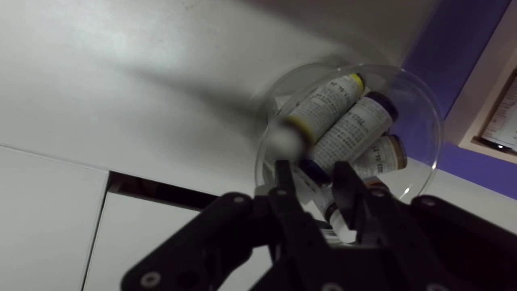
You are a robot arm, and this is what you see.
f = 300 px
How wide does the hand have to open to take the bottle @ (302, 126) in cm? Answer in JSON.

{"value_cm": 2.3}

How far away does the bottle @ (302, 126) sit from the point where this was shot in cm? Answer in JSON.

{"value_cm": 17.2}

